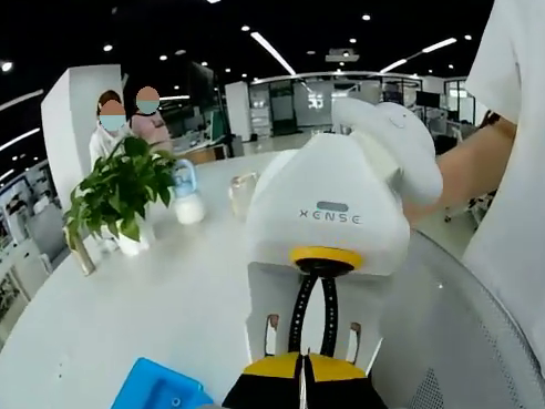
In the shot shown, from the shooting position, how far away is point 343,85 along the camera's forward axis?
5.004 metres

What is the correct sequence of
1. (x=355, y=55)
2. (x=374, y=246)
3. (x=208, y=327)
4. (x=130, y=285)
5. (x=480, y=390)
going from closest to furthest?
(x=374, y=246)
(x=480, y=390)
(x=208, y=327)
(x=130, y=285)
(x=355, y=55)

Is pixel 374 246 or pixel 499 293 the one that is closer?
pixel 374 246

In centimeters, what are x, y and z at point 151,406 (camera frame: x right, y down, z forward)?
(-19.6, 27.5, 21.0)

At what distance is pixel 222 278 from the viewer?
1.534ft

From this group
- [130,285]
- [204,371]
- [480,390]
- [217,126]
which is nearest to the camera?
[480,390]

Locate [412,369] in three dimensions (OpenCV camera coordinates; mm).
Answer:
(169, 201, 195)

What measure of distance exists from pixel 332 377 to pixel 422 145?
0.330 ft

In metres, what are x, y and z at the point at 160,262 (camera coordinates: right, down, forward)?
(-0.310, 0.143, 0.569)

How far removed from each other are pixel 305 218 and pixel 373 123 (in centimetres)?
4.8

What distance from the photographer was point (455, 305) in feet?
0.565

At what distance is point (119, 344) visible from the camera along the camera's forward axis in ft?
1.067

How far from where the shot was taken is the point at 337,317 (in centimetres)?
11.6

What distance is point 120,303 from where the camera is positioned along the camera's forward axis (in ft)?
1.432

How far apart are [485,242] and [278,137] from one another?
5.764 metres

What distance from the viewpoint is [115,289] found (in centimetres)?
48.6

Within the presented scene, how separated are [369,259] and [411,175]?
3.7 cm

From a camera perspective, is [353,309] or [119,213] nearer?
[353,309]

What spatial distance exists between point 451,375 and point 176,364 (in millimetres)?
386

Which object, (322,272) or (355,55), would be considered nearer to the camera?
(322,272)

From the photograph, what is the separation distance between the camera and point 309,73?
504.5 cm

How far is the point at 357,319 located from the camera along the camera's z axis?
0.114 meters

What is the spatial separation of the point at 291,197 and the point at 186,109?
6.116m
